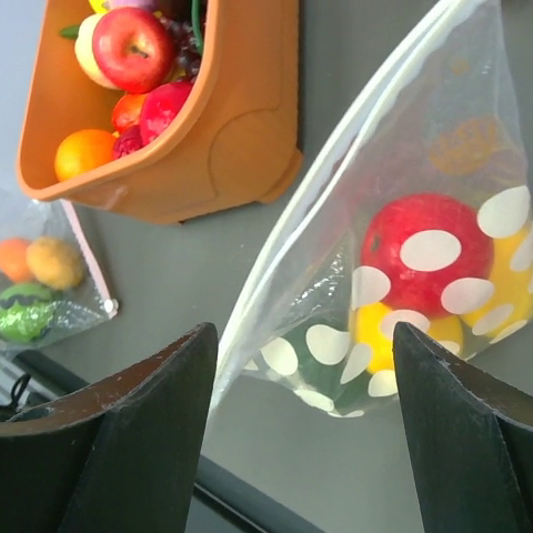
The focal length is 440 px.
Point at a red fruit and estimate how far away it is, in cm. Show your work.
Position in the image: (166, 100)
Edges: (142, 135), (178, 81)
Apparent size = sqrt((178 - 142)^2 + (135 - 81)^2) = 65 px
True size: about 5.4 cm
Distance = focal length * true size / apparent size = 440 * 5.4 / 65 = 36.6 cm
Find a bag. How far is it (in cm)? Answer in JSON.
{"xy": [32, 283], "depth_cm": 59.3}
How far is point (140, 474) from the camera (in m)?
0.081
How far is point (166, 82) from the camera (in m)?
0.444
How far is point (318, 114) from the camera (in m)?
0.474
